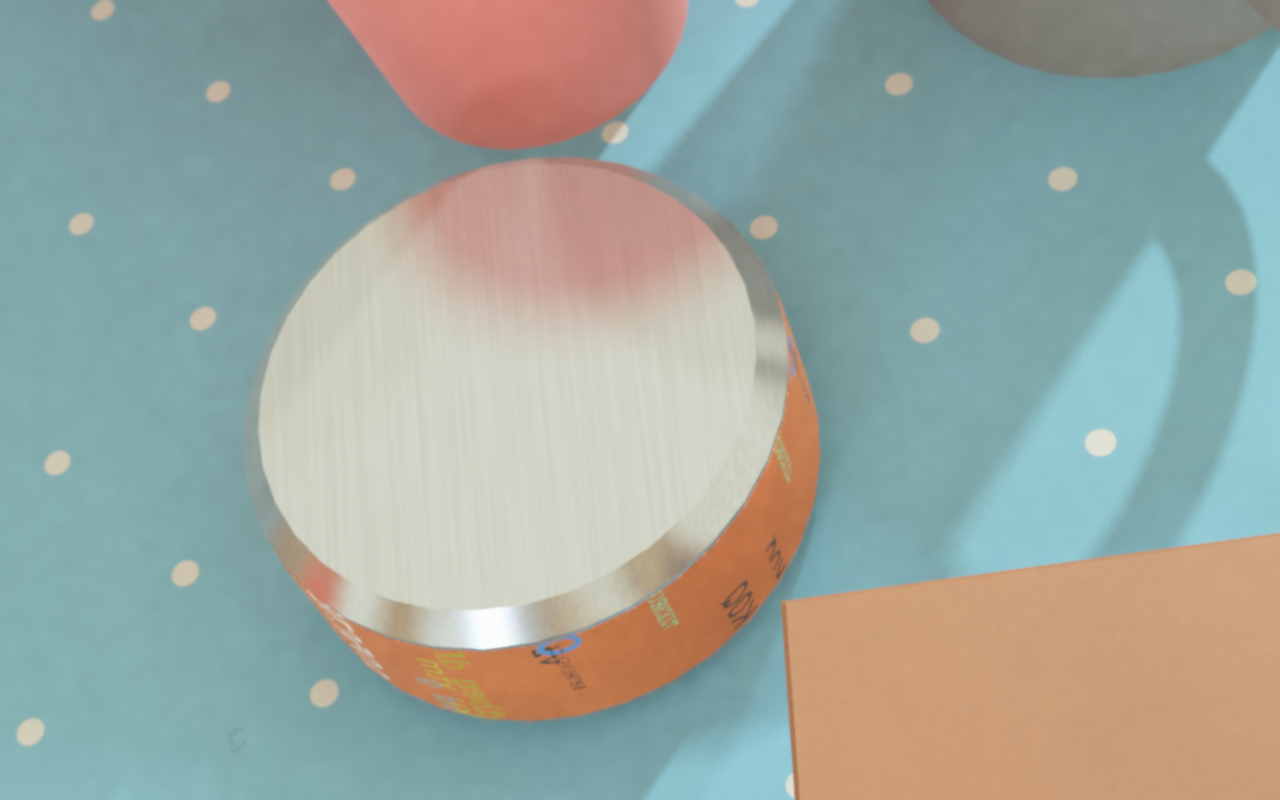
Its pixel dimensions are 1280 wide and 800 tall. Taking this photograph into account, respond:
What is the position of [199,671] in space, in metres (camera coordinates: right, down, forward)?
(-0.070, 0.043, 0.408)

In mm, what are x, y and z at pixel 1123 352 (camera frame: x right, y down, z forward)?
(75, -7, 397)

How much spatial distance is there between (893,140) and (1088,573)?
0.398 ft

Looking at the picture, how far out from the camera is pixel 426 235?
396 millimetres

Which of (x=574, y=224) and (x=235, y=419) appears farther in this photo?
(x=235, y=419)

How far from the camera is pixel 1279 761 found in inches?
12.15

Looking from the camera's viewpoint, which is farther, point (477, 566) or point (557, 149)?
point (557, 149)

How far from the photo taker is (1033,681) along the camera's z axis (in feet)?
1.054

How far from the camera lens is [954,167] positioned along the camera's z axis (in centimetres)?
42.2

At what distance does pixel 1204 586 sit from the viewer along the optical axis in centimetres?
32.2

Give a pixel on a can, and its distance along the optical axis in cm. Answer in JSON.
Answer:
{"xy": [535, 439], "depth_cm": 37.3}

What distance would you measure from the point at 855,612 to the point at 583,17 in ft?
0.425

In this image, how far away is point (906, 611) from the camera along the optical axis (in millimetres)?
330

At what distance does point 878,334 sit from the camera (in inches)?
16.12

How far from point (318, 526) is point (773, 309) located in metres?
0.074

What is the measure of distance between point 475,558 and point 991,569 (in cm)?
7.9

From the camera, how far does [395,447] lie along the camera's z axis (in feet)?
1.240

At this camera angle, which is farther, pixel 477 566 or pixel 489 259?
pixel 489 259
